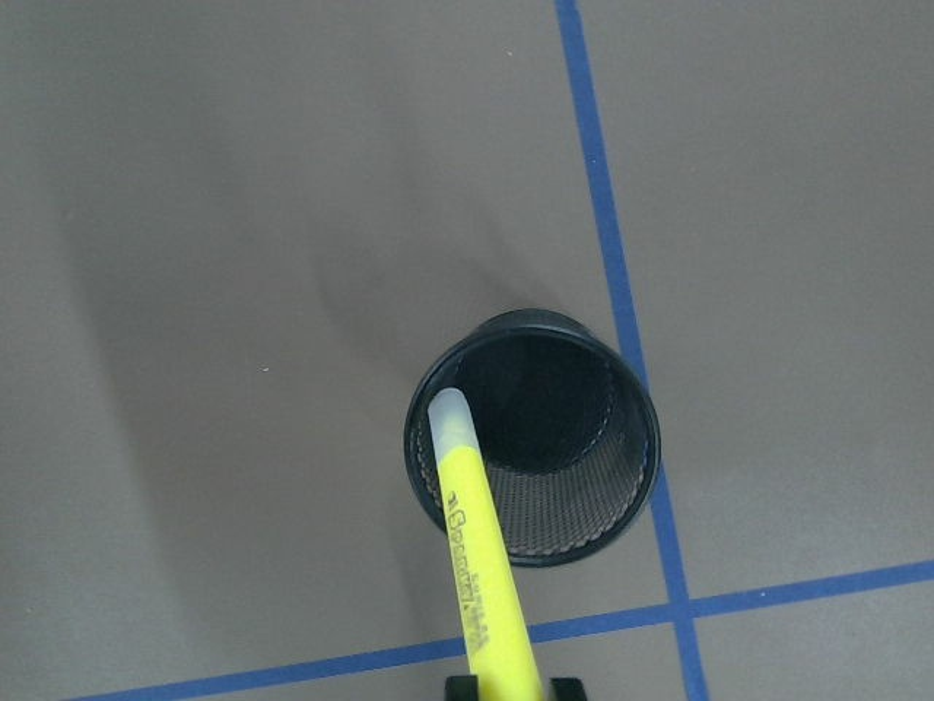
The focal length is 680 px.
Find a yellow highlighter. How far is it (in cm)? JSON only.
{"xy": [501, 657], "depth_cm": 16.4}
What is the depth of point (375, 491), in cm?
35.0
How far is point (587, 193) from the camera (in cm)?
31.7
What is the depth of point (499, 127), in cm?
31.6
